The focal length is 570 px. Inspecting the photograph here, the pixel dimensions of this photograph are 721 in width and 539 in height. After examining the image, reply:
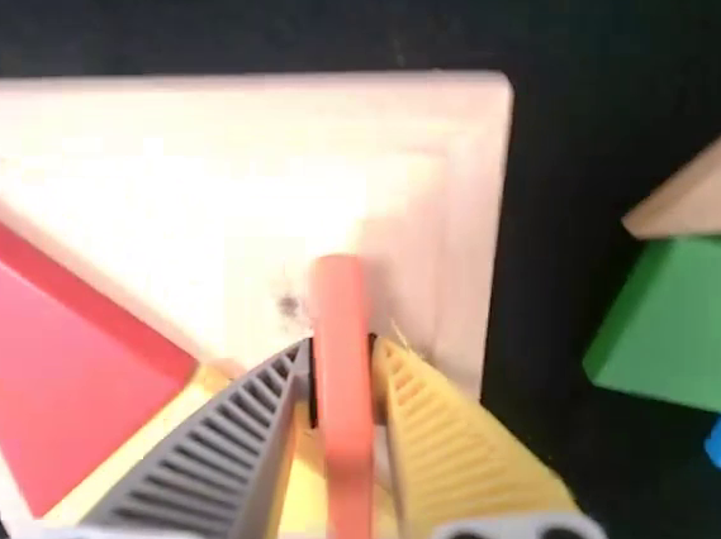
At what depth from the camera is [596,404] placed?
0.145 meters

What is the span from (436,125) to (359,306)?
40mm

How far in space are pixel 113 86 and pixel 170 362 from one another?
65mm

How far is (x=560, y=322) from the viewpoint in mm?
134

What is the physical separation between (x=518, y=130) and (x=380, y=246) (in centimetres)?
3.8

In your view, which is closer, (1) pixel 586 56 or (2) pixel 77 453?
(1) pixel 586 56

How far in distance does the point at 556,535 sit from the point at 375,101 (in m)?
0.082

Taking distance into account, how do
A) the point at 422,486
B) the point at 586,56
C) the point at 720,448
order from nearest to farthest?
1. the point at 422,486
2. the point at 586,56
3. the point at 720,448

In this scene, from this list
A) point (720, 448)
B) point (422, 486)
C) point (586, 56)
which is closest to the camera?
point (422, 486)

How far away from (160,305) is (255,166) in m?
0.043

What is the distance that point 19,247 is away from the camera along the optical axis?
132 millimetres

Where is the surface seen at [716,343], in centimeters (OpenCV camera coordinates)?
(7.8, 1.6, 12.5)

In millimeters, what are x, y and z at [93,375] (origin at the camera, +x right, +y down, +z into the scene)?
(-65, 26, 141)

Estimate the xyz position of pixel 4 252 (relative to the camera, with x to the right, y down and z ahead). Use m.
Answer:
(-0.080, -0.004, 0.129)

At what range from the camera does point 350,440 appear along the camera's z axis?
112 mm

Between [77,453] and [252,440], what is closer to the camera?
[252,440]

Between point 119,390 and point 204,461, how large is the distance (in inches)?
2.49

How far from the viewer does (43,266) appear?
5.23 inches

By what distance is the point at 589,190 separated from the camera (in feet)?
0.395

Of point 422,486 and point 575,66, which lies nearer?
point 422,486

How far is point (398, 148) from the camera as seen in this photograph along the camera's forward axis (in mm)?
118

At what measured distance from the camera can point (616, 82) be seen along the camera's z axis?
0.111 meters

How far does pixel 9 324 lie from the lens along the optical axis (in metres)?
0.135
